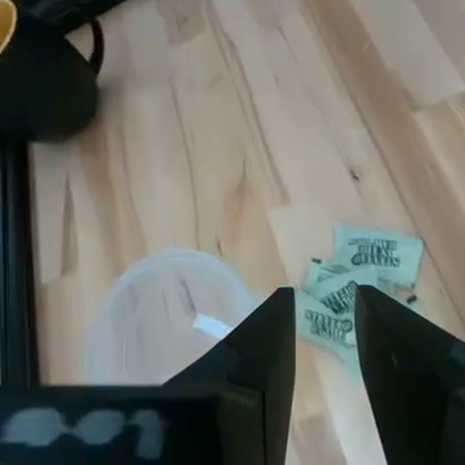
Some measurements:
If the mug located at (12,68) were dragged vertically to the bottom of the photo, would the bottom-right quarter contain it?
no
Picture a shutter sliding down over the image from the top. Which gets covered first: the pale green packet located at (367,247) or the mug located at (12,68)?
the mug
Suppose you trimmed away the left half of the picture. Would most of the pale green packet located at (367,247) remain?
yes
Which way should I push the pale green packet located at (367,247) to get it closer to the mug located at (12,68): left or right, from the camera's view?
left
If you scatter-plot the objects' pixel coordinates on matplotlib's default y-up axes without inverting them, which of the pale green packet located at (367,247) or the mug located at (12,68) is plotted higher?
the pale green packet
